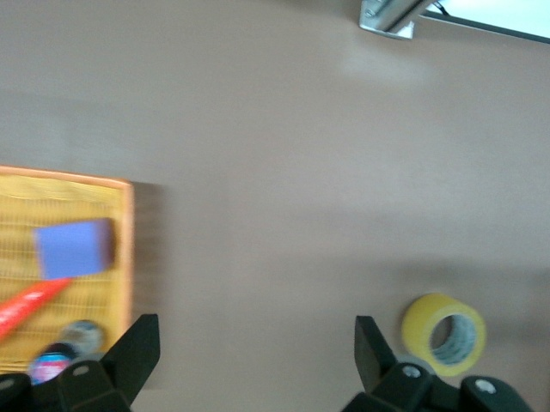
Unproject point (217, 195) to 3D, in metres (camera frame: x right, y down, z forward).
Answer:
(-0.083, -0.020, 0.464)

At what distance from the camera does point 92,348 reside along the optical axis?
1.364ft

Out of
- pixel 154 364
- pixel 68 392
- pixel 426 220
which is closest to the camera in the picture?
pixel 68 392

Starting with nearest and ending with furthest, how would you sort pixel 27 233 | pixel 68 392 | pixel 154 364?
pixel 68 392 → pixel 154 364 → pixel 27 233

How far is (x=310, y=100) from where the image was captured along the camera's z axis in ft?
1.560

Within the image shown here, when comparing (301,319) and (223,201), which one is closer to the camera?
(223,201)

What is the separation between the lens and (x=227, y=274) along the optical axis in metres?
0.474

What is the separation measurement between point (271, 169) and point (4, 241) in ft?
1.172

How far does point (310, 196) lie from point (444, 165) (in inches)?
8.68

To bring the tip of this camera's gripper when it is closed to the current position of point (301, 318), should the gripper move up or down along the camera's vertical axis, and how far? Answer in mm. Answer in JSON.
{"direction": "down", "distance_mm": 100}

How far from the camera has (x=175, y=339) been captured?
1.537 feet

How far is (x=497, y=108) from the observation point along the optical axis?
1.719ft

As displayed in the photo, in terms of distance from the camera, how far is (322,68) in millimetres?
475

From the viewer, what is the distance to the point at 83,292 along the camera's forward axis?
43.6 centimetres

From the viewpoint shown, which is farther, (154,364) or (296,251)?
(296,251)

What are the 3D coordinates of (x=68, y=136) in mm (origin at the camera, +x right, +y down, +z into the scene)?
(-272, -96, 428)

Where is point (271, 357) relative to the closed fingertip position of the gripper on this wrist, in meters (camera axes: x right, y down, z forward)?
(0.000, 0.158, 0.329)

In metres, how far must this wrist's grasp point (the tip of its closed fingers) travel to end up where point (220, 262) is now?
0.315

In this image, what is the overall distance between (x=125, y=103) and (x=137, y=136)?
0.146 feet

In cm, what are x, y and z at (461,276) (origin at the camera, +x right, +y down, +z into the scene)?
(29.6, 10.9, 53.4)

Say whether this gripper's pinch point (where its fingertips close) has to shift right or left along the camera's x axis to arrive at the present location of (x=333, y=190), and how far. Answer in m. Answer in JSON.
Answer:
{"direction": "right", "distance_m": 0.092}

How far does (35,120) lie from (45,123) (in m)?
0.011

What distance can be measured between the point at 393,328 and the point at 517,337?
0.755ft

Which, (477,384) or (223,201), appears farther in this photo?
(223,201)

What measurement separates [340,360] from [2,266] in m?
0.486

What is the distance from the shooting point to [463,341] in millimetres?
503

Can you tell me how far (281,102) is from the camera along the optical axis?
0.469m
